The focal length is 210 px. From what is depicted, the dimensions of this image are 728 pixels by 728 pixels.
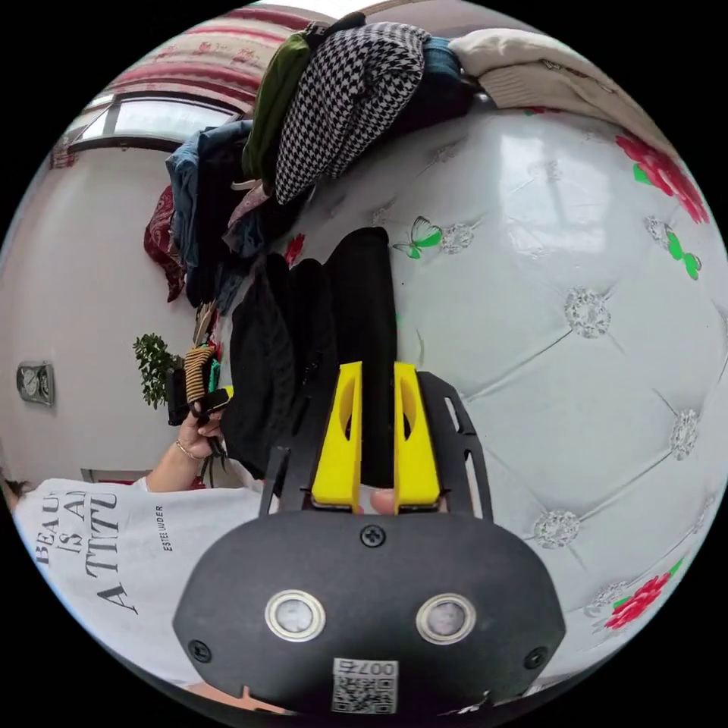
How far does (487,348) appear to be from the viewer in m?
0.146

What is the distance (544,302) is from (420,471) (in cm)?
14.7

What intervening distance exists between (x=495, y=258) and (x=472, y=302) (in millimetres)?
44

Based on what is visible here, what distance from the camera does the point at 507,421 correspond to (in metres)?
0.132

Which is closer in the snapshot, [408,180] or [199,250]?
[408,180]

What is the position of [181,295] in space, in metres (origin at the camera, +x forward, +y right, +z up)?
(1.241, -1.470, 0.603)

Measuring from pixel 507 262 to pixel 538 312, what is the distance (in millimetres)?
50

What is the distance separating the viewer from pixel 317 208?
0.365m

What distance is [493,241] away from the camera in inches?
5.68

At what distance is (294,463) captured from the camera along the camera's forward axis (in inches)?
2.70

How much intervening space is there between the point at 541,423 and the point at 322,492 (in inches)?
5.68

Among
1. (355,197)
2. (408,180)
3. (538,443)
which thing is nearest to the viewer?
(538,443)

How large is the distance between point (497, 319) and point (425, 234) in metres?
0.121

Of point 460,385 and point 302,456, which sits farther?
point 460,385

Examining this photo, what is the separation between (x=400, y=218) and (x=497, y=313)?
169 millimetres

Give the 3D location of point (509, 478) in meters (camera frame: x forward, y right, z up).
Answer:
(0.125, 0.104, -0.079)

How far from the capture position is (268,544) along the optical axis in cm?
4.1

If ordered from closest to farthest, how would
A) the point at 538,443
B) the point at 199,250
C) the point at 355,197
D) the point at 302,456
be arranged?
the point at 302,456 < the point at 538,443 < the point at 355,197 < the point at 199,250

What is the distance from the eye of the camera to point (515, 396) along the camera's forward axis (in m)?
0.130

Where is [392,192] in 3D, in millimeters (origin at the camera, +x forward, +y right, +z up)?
(231, 34, 246)

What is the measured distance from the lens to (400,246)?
0.213 metres

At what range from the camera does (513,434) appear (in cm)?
12.8

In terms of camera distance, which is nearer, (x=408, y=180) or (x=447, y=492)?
(x=447, y=492)
